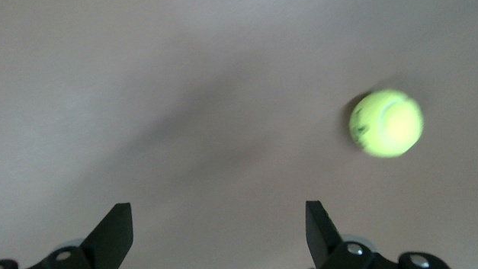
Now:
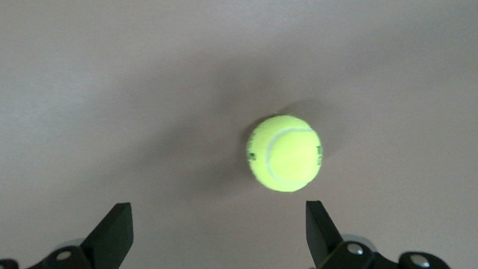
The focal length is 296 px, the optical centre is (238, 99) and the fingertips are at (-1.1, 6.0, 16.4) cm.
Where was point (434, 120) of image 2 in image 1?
out of view
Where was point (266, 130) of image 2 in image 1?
[373, 105]
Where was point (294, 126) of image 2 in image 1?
[398, 97]
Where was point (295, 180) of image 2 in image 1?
[401, 144]
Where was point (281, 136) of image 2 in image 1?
[389, 107]
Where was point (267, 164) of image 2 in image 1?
[379, 133]
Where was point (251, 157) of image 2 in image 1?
[363, 129]
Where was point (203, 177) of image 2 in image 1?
[310, 156]
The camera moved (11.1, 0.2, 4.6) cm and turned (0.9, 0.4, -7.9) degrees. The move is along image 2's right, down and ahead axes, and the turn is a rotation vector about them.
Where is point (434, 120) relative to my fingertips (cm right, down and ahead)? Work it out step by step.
Match in image 1: out of view, so can't triangulate
Estimated depth ≈ 29.3 cm
Right of the camera ≈ 19.6 cm
Down from the camera ≈ 2.1 cm
From the fingertips = (right, down, depth) − fingertips = (19.6, 2.1, 29.3) − (-1.1, 6.0, 16.4) = (20.7, -3.9, 12.9) cm
If I closed now, would that point be between the fingertips? no
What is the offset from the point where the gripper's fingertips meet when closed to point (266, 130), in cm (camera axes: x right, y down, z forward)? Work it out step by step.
Match in image 1: (373, 105)
Lens distortion: small
Without the rotation = (373, 105) rotated by (-0.9, -0.4, 7.9) degrees = (368, 128)
Parallax in x = 368 − 266 = 102 px
Pixels from centre = 368 − 238 = 130 px
Depth = (focal length × move right − pixels from centre × move ahead) / parallax = (296 × 11.1 − 130 × 4.6) / 102 = (3285.6 − 598) / 102 = 2687.6 / 102 = 26.3 cm
Right of the camera = (x − centre x) × depth / focal length = (266 − 238) × 26.3 / 296 = 2.5 cm
Down from the camera = (y − centre y) × depth / focal length = (130 − 99) × 26.3 / 296 = 2.8 cm
From the fingertips = (right, down, depth) − fingertips = (2.5, 2.8, 26.3) − (-1.1, 6.0, 16.4) = (3.6, -3.2, 9.9) cm
If I closed now, would that point be between the fingertips? no
